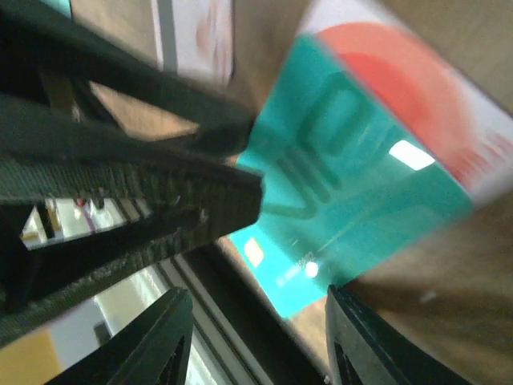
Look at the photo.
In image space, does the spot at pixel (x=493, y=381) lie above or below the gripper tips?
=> below
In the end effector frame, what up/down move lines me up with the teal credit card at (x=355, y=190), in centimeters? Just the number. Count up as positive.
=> +3.9
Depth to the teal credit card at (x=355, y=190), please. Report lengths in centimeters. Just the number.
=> 7.8
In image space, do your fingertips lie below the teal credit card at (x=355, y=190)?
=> yes
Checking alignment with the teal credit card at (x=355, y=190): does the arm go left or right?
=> right
